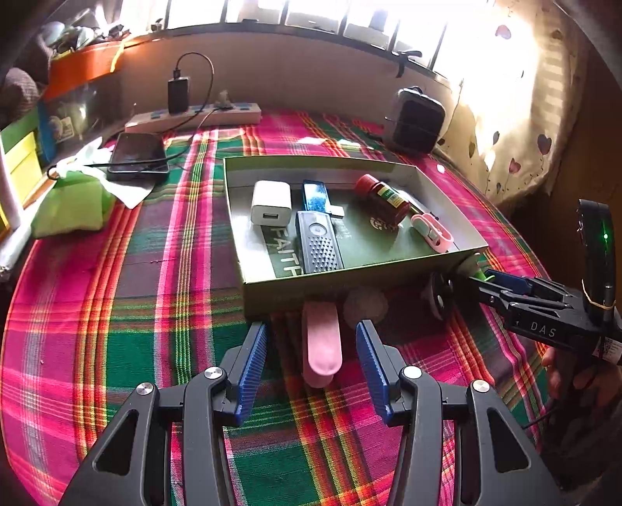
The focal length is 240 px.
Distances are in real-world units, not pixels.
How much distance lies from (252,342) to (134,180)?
8.64 inches

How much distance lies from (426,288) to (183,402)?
0.568 ft

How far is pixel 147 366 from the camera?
10.8 centimetres

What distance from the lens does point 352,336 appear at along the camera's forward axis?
0.493 feet

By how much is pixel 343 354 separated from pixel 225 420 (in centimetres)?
9.3

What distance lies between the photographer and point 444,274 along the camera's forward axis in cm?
19.1

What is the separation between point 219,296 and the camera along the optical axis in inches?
5.85

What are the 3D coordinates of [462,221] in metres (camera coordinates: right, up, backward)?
(0.172, 0.049, -0.229)

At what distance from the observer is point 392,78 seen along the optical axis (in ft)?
1.508

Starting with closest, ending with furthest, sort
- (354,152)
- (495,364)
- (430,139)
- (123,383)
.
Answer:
(123,383), (495,364), (354,152), (430,139)

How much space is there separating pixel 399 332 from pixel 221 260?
5.50 inches

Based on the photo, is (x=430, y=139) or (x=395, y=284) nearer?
(x=395, y=284)

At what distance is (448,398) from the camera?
0.210 feet

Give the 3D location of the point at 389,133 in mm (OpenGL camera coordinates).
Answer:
(153, 253, -397)

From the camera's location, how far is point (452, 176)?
42.7 centimetres

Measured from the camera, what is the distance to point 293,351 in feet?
0.448

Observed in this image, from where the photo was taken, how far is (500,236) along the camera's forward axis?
30.3 cm

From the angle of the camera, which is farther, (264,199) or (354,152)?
(354,152)

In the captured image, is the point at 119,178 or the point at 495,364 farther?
the point at 119,178

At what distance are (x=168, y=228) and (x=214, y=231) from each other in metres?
0.042

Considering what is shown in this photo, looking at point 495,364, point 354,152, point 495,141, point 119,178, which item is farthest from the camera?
point 495,141

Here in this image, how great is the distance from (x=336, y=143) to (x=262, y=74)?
285 millimetres

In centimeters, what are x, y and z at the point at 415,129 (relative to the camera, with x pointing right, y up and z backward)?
(20.3, 26.1, -37.7)
